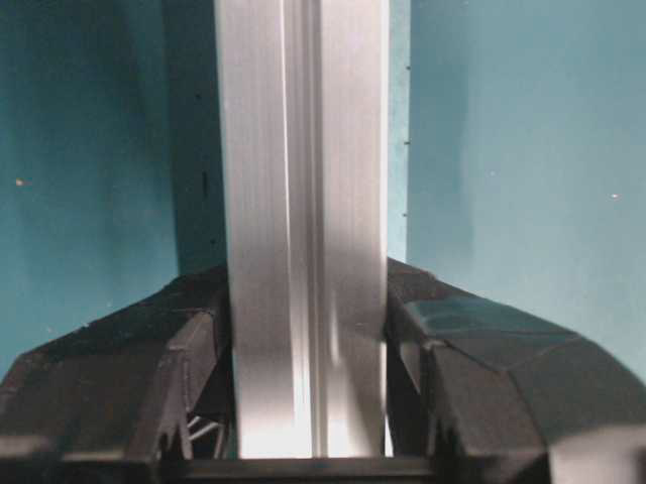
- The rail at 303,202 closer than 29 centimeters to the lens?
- Yes
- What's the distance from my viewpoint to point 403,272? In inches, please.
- ~5.2 inches
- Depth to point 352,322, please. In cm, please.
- ~12.3 centimeters
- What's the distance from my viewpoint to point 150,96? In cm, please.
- ~16.2 centimeters
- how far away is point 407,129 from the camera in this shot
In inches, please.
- ~6.7 inches
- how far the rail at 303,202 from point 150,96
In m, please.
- ~0.063 meters
